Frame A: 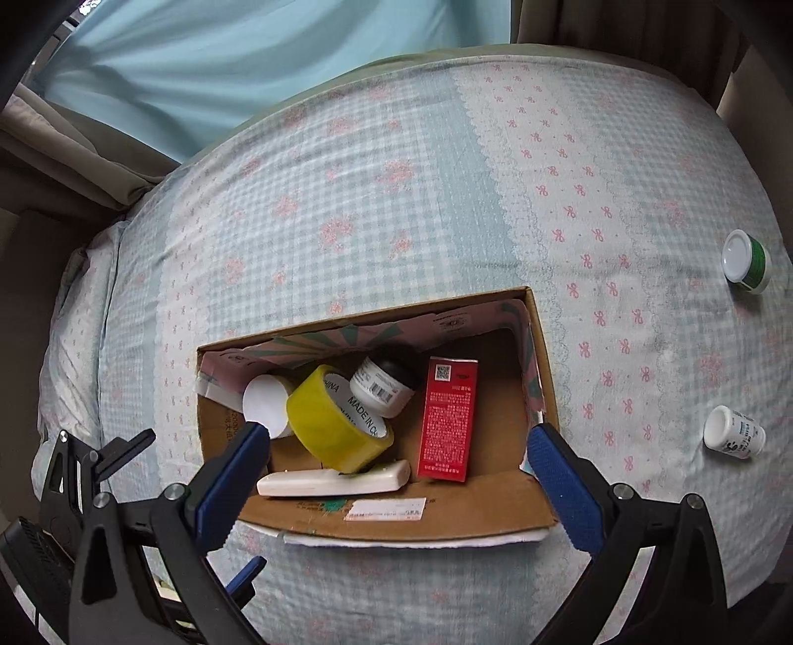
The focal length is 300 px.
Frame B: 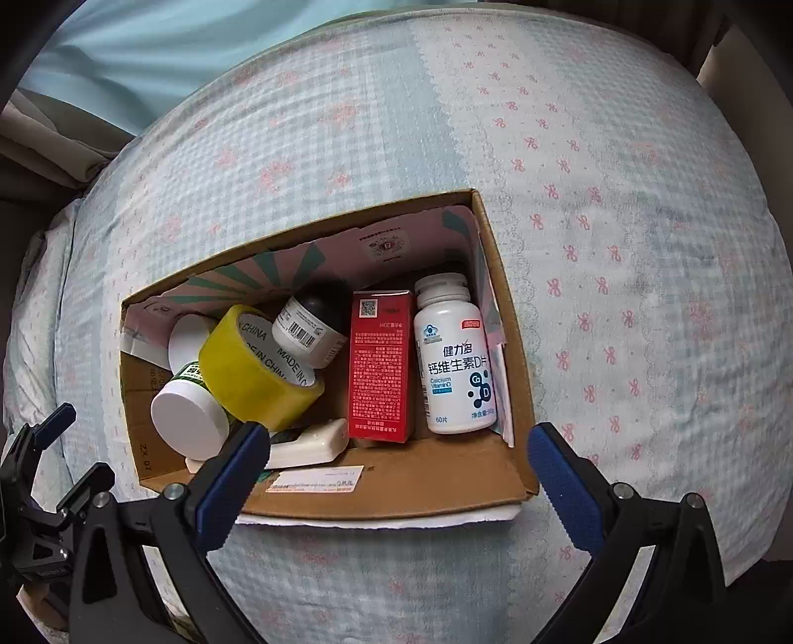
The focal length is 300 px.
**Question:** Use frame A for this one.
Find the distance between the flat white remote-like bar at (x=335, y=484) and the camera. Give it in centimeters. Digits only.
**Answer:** 23.9

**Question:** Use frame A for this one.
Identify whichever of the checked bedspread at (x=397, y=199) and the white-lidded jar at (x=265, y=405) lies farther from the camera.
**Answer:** checked bedspread

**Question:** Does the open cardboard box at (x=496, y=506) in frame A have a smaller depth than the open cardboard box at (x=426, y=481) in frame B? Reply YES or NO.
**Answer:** NO

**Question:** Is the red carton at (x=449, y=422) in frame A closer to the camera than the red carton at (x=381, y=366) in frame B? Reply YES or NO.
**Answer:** NO

